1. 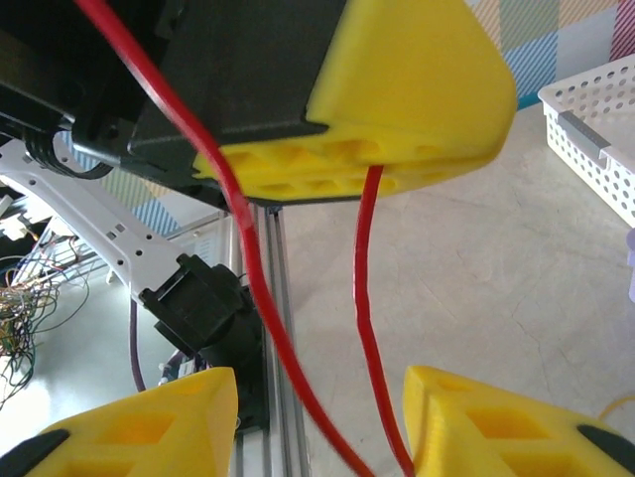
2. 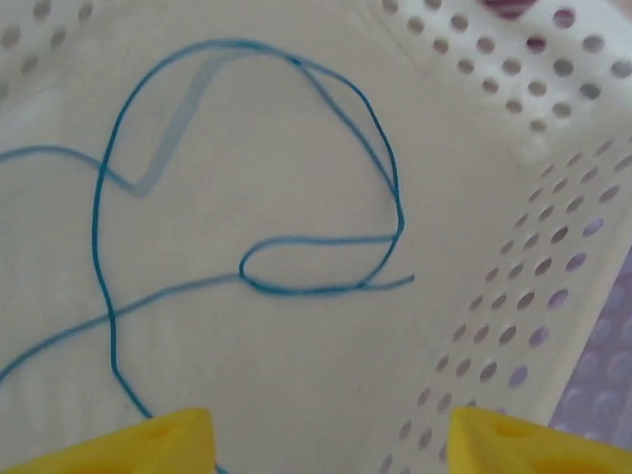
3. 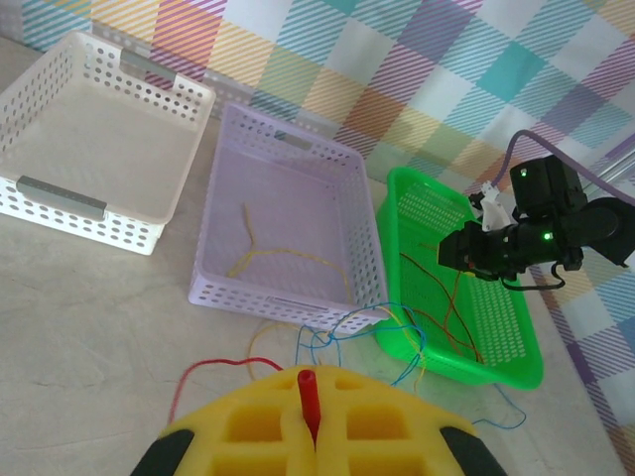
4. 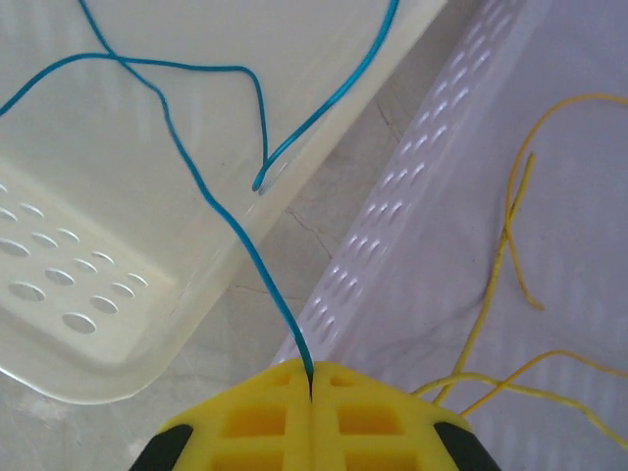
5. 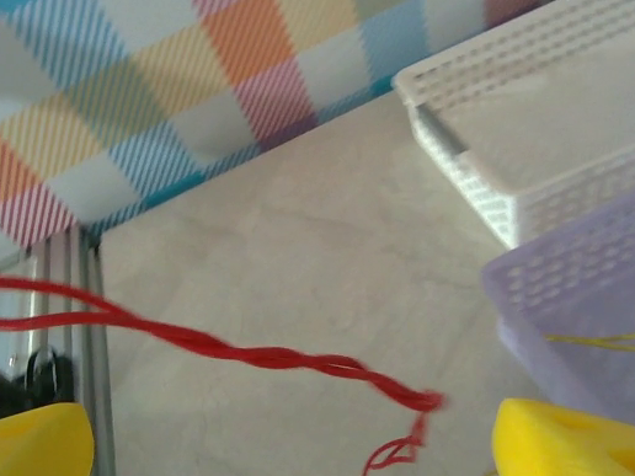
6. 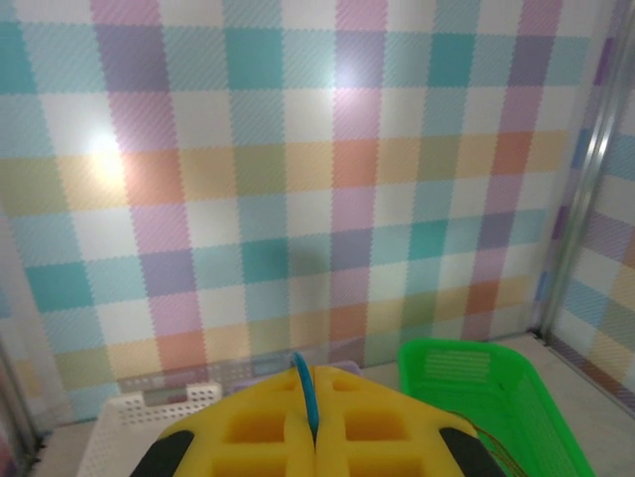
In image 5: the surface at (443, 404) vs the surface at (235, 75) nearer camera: the surface at (443, 404)
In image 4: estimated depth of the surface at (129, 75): 6.1 in
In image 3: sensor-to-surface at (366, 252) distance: 23.1 in
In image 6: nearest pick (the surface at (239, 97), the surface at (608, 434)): the surface at (239, 97)
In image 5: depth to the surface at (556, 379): 10.8 in
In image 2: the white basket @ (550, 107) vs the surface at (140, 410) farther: the white basket @ (550, 107)
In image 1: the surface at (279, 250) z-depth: 22.9 in
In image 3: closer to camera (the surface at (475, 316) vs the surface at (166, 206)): the surface at (166, 206)
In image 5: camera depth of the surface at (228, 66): 22.5 in
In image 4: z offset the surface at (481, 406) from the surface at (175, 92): 1.4 in
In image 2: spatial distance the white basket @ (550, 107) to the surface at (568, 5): 1.9 in
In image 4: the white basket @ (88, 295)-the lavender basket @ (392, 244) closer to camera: the white basket
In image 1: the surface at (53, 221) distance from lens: 38.0 in
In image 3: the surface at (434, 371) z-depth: 22.0 in
